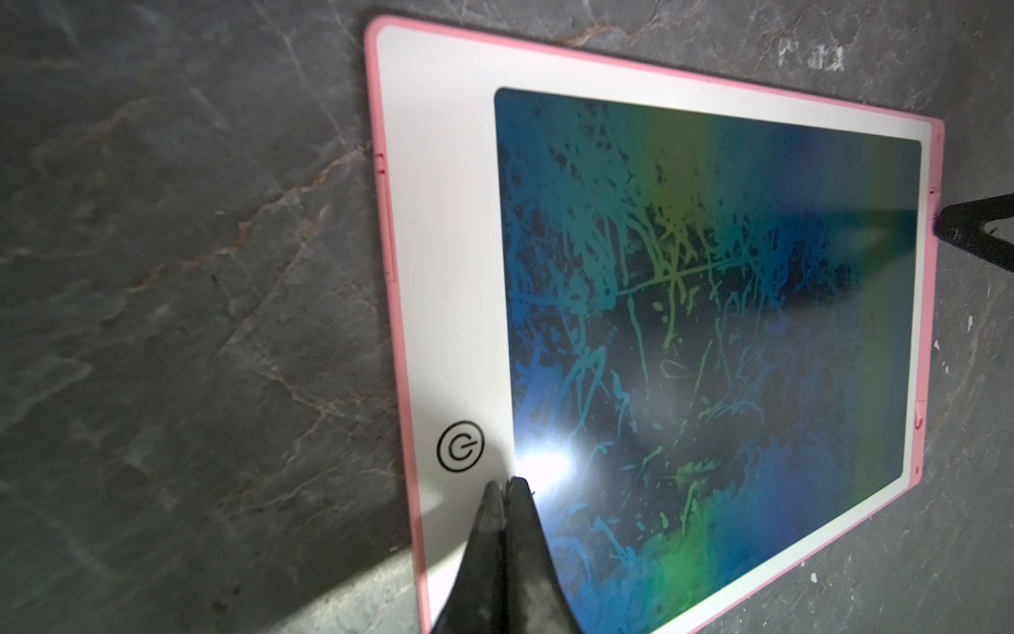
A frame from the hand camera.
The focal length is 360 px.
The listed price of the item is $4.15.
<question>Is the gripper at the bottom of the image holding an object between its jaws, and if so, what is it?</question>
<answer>The gripper does not appear to be holding anything between its jaws.</answer>
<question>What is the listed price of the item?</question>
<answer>$4.15</answer>
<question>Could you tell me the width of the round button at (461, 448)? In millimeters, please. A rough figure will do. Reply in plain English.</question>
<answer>Measured across, the round button at (461, 448) comes to 12 mm.</answer>
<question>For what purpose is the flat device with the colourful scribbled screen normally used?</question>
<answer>Writing and drawing</answer>
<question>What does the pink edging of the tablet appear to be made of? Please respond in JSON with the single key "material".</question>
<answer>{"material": "plastic"}</answer>
